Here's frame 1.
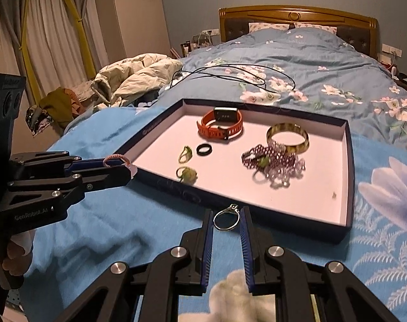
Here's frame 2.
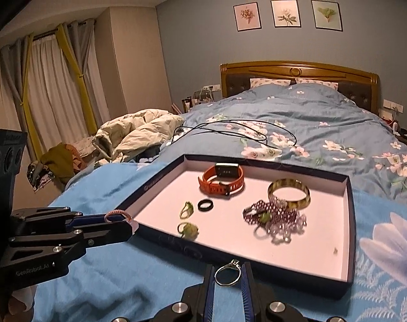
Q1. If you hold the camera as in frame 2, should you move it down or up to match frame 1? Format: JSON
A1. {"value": "down"}

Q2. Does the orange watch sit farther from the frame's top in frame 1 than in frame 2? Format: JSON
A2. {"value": "no"}

